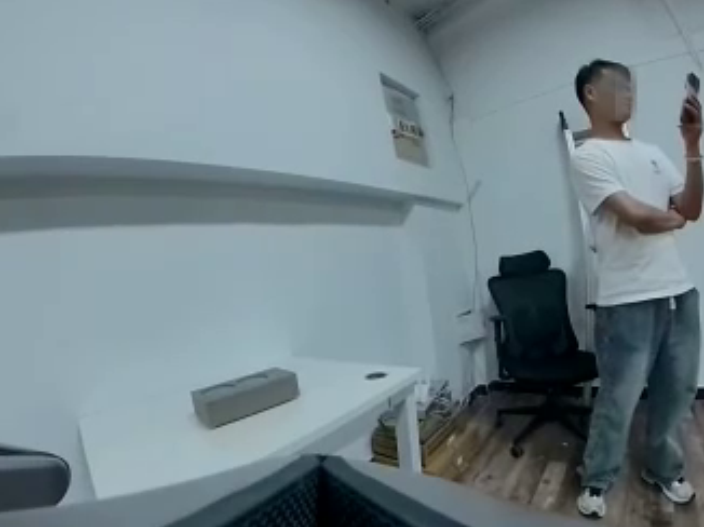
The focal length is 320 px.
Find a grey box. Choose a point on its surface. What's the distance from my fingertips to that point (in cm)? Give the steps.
Where the fingertips would meet: pixel (311, 451), depth ≈ 10.7 cm
Grey box: pixel (245, 398), depth ≈ 75.1 cm
Ahead = object depth − fingertip depth = 75.1 − 10.7 = 64.4 cm
Right of the fingertips ≈ -20.0 cm
Down from the fingertips ≈ 18.8 cm
Straight-line distance = √(ahead² + right² + down²) = √(64.4² + (-20.0)² + 18.8²) = 70.0 cm
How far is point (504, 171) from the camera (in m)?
2.214
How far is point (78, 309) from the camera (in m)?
0.841
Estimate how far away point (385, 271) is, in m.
1.883
